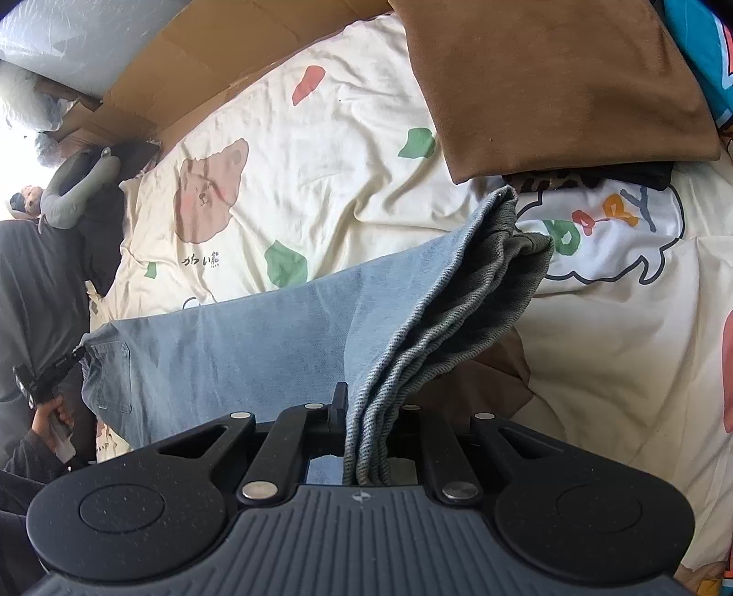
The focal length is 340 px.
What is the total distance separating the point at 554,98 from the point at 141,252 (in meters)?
0.754

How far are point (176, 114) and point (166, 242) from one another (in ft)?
1.242

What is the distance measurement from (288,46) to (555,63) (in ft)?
1.708

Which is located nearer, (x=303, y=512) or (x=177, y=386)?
(x=303, y=512)

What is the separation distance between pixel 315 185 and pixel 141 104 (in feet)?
2.042

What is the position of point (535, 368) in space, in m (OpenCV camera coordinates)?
(0.138, 0.043, 0.261)

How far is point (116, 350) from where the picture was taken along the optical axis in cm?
56.3

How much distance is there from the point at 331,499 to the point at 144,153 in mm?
976

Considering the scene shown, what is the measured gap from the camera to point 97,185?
2.024ft

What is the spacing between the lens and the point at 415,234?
32.5 cm

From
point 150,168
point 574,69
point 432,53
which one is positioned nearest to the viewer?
point 574,69

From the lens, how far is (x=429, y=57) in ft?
0.752

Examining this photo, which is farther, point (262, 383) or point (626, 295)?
point (262, 383)

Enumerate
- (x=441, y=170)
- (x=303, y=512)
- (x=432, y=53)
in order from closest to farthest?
1. (x=303, y=512)
2. (x=432, y=53)
3. (x=441, y=170)

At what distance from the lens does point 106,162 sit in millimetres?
640

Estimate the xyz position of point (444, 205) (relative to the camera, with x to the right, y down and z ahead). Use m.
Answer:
(0.069, -0.105, 0.306)

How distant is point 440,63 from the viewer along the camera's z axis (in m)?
0.228

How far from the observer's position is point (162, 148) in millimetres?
679

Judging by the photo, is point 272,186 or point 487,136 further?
point 272,186

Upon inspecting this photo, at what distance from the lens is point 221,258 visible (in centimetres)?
47.2

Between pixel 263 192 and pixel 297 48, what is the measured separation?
0.335 m

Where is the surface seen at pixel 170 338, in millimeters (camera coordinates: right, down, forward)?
(-341, 36, 507)

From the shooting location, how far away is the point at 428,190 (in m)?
0.316
